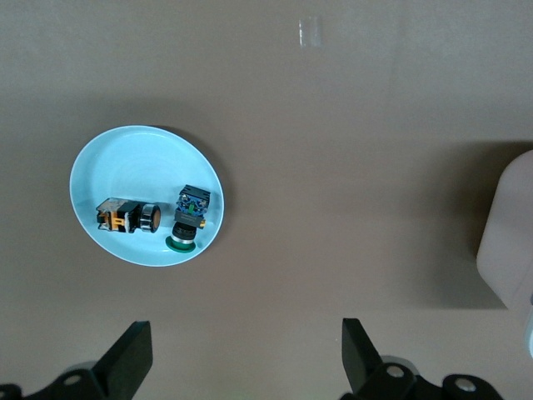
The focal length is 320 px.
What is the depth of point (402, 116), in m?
0.373
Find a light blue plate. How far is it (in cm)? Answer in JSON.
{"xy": [134, 162], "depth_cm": 38.9}
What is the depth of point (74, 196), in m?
0.389
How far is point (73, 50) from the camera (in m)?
0.343
